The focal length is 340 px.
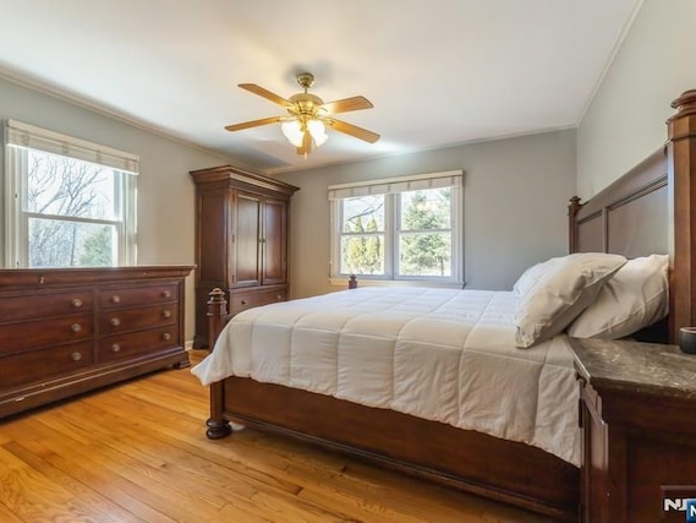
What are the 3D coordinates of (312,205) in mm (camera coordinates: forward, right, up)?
(4710, -496, 791)

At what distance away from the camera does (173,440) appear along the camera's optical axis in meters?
1.90

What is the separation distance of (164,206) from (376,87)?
2526 millimetres

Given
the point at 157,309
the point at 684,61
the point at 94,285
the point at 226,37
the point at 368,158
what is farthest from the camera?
the point at 368,158

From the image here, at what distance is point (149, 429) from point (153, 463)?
403mm

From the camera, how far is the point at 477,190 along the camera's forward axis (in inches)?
147

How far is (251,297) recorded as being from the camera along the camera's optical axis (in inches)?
162

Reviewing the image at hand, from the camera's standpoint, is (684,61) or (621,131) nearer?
(684,61)

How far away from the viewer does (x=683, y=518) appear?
2.14ft

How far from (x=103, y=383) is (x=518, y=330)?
291 centimetres

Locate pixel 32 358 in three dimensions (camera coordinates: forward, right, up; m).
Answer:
(2.22, -2.09, -0.64)

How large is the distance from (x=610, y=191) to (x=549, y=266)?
0.55 metres

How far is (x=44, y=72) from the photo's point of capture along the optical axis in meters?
2.42

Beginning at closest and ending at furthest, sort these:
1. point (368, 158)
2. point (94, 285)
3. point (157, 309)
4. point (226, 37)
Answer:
point (226, 37) → point (94, 285) → point (157, 309) → point (368, 158)

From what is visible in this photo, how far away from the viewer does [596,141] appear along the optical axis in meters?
2.66

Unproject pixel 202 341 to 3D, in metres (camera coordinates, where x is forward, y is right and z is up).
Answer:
(3.87, -1.68, -0.92)

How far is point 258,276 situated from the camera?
4245 millimetres

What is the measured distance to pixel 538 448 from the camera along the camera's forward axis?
4.09ft

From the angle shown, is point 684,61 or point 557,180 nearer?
point 684,61

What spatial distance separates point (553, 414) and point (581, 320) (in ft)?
1.25

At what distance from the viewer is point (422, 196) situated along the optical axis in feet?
13.4

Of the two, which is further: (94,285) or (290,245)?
(290,245)

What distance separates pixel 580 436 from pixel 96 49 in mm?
3229
